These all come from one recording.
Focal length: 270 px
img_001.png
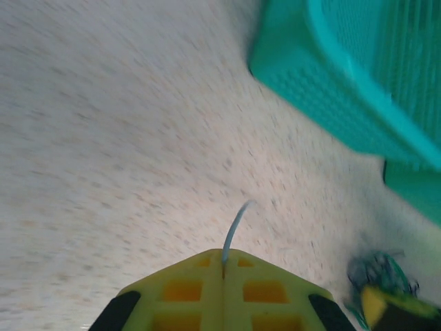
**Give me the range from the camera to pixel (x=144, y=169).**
roughly 19.8 cm

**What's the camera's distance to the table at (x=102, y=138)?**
roughly 18.4 cm

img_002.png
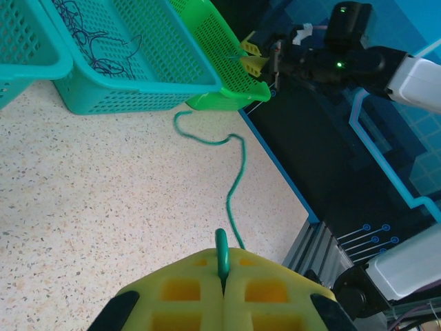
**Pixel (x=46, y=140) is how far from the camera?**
roughly 31.4 cm

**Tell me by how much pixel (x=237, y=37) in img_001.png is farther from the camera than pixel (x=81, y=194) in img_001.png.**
roughly 8.5 cm

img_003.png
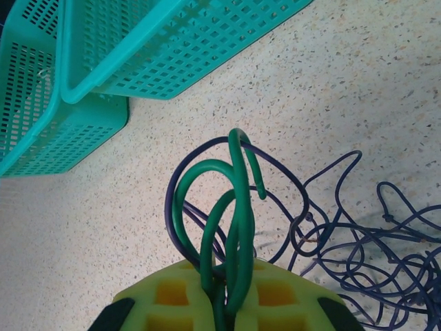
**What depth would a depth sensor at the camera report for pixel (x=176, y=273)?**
roughly 7.6 cm

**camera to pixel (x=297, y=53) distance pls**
roughly 22.4 cm

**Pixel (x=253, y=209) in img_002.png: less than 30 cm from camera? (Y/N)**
N

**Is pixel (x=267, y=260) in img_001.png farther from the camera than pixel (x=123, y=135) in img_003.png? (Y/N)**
N

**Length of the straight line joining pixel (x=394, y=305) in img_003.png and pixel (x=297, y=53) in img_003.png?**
roughly 19.1 cm

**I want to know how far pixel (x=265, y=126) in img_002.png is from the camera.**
roughly 75.6 cm

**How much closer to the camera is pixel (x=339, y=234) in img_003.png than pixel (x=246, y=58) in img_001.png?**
8.6 cm

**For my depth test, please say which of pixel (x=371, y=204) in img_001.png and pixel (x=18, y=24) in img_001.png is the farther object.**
pixel (x=371, y=204) in img_001.png

